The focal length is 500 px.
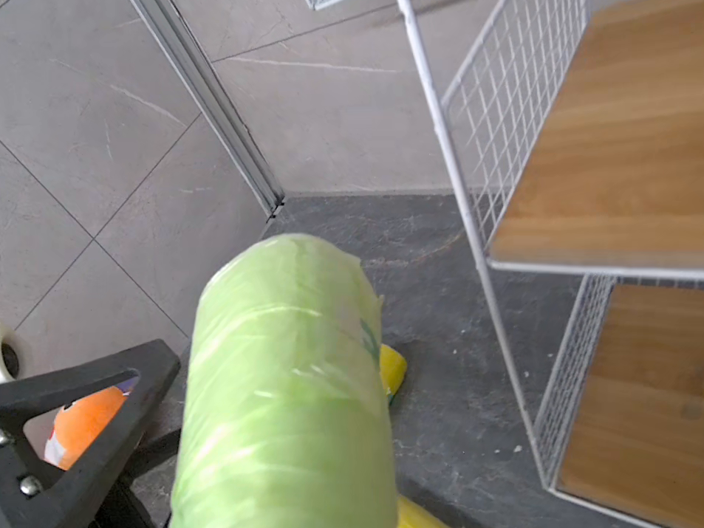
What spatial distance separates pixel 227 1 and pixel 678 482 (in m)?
0.680

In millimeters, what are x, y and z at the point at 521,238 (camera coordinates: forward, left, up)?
(235, -74, 9)

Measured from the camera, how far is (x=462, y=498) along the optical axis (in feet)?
1.353

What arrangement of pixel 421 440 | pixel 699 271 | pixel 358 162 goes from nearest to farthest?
pixel 699 271 → pixel 421 440 → pixel 358 162

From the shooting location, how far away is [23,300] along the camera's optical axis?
0.597 m

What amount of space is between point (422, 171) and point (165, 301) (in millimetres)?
431

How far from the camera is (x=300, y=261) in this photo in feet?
0.403

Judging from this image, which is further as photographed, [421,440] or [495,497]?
[421,440]

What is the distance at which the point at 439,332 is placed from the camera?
1.756 ft

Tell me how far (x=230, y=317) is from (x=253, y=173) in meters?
0.775

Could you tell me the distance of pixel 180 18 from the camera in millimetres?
728

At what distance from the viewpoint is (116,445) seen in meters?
0.156

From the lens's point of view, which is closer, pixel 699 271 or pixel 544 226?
pixel 699 271

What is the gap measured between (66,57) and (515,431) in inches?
26.32

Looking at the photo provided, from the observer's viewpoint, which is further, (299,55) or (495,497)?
(299,55)

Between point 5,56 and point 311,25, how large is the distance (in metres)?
0.369

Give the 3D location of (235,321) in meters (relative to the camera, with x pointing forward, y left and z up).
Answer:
(0.118, 0.029, -0.013)

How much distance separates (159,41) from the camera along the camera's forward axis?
0.733 metres

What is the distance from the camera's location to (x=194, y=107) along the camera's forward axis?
2.575 ft

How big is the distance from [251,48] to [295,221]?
24.0cm

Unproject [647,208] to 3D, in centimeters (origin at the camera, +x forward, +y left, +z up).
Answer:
(21.7, -11.6, 1.9)

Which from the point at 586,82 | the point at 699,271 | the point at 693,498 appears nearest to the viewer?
the point at 699,271

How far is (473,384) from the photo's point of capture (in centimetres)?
47.8
